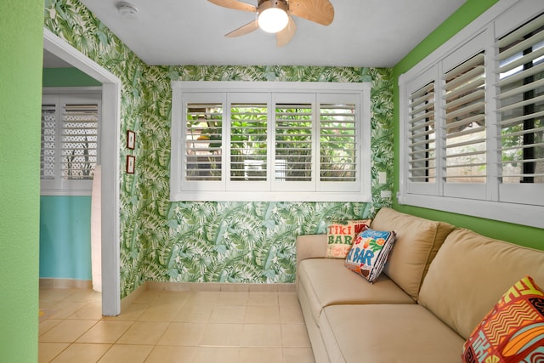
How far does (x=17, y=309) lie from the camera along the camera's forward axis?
2.44 ft

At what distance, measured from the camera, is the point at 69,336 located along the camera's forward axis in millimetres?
2330

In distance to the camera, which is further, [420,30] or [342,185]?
[342,185]

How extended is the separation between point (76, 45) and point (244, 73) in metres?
1.66

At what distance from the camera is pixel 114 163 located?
267cm

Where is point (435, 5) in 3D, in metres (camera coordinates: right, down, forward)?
(1.26, -1.36, 2.16)

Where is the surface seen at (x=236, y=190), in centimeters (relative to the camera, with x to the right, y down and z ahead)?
(-41, 10, 327)

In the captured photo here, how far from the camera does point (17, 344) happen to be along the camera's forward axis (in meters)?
0.74

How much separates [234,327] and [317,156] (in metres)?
1.97

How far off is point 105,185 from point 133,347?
1426 mm

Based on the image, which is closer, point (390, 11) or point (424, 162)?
point (390, 11)

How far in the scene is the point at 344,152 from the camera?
3.31 meters

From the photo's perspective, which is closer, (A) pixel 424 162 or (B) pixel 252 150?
(A) pixel 424 162

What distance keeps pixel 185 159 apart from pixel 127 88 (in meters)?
0.94

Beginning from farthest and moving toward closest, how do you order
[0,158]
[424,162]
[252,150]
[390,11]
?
[252,150] → [424,162] → [390,11] → [0,158]

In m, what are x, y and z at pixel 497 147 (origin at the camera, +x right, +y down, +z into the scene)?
(1.46, -0.22, 1.82)

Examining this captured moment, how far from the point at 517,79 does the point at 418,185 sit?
130 centimetres

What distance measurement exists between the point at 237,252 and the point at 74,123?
8.27 ft

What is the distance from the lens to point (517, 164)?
1.72 meters

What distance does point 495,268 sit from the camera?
1339 mm

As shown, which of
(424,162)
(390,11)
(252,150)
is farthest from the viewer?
(252,150)

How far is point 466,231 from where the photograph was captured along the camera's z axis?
1.76 meters

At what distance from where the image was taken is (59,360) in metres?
2.01
